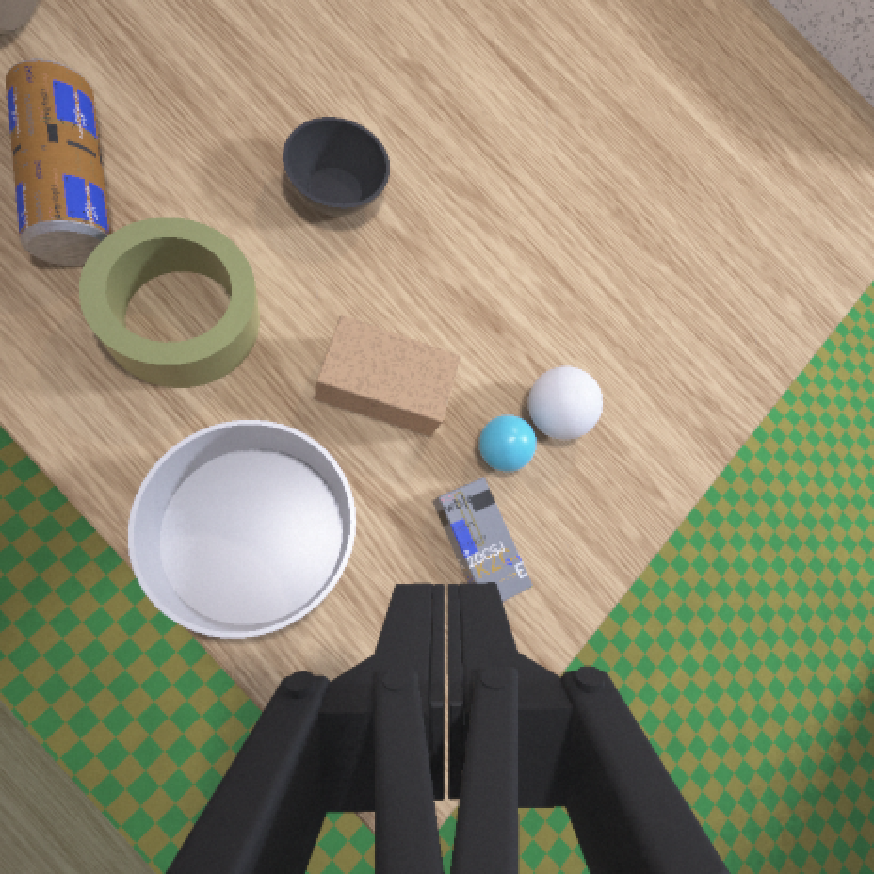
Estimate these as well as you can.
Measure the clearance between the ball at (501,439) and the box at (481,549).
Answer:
0.4 inches
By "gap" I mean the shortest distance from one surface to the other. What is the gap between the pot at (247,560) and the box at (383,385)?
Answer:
1.7 inches
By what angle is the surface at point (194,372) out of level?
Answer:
90 deg
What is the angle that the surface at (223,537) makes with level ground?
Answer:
0 deg
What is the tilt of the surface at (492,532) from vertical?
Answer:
90 deg
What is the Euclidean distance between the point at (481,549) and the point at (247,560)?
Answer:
6.2 inches
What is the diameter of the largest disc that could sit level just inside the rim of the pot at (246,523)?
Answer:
4.7 inches
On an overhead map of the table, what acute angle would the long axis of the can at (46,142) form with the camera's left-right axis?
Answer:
76 deg
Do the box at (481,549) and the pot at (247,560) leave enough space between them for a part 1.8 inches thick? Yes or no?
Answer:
yes
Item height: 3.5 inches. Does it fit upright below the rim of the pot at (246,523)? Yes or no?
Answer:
no
